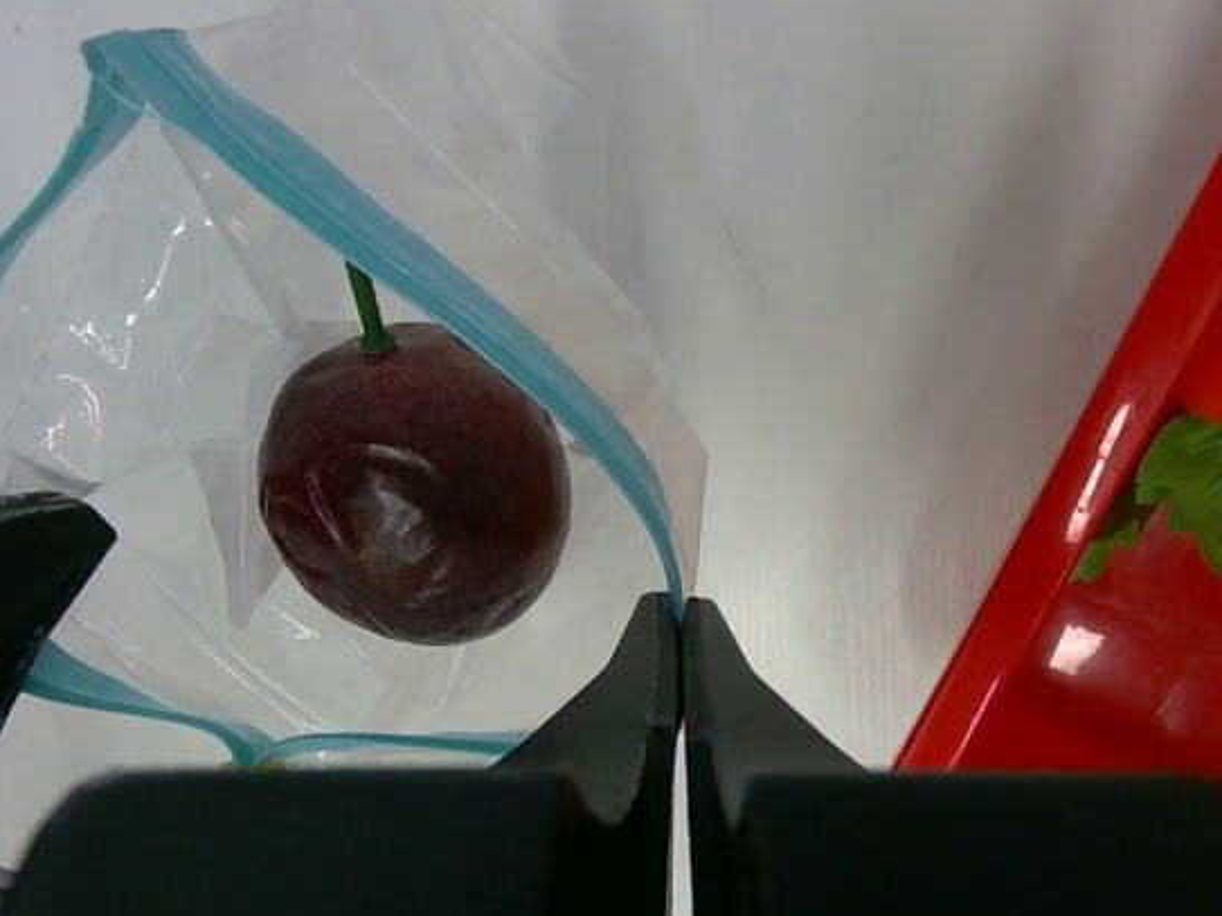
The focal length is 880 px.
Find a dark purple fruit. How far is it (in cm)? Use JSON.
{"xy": [408, 467], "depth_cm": 15.2}
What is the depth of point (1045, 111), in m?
0.243
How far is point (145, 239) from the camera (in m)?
0.352
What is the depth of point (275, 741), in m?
0.380
